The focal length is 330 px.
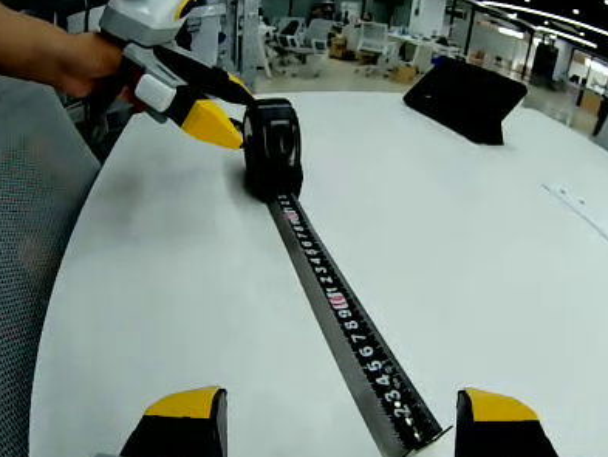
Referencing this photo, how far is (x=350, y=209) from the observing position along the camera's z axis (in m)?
0.301

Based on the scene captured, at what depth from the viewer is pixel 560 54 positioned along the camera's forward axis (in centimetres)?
395.6

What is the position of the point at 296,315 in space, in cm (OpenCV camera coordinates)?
(-0.6, 5.5, 20.4)

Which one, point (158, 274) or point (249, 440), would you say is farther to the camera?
point (158, 274)

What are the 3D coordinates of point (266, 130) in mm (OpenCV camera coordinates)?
(-34, -85, 278)

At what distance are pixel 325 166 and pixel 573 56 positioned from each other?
6.652 m

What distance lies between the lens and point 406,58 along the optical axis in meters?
4.092

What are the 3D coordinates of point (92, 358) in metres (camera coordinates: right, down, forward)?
(-0.137, 0.080, 0.164)

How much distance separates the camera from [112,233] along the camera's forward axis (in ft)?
0.868

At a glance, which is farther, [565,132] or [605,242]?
[565,132]

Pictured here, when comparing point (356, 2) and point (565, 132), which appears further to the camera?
point (356, 2)

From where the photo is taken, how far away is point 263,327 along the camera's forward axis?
196 millimetres

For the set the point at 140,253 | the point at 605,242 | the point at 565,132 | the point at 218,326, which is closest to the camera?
the point at 218,326

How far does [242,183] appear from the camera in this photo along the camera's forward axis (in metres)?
0.335

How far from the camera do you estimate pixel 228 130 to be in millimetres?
229

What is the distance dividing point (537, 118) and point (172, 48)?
0.951 meters

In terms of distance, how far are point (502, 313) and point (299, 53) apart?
465.9 cm

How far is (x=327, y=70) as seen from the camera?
411.7 centimetres

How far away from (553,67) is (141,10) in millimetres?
6492

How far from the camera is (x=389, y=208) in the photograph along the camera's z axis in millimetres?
307

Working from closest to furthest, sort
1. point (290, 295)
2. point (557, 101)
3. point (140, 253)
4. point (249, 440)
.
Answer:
1. point (249, 440)
2. point (290, 295)
3. point (140, 253)
4. point (557, 101)

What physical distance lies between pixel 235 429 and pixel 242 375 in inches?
1.29

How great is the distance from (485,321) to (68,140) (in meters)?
0.481
